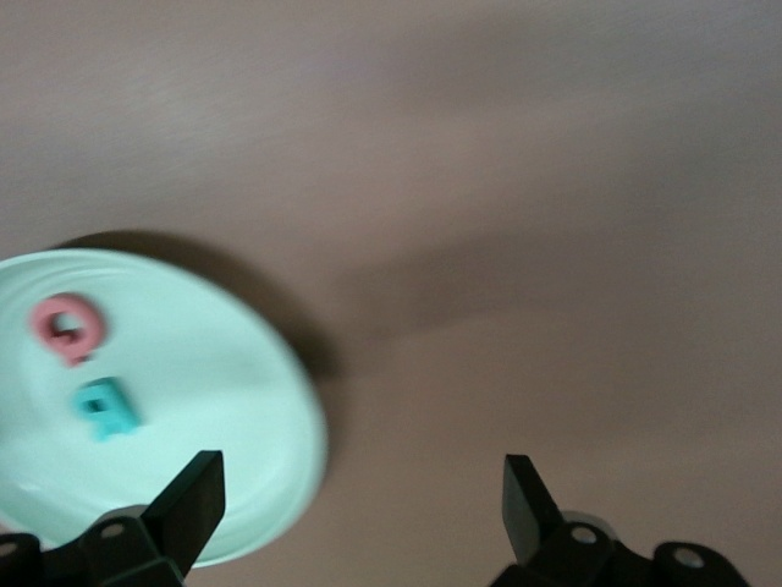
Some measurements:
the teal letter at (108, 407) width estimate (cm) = 2.4
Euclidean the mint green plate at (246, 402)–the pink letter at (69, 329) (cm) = 9.5
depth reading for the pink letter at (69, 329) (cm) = 23.7
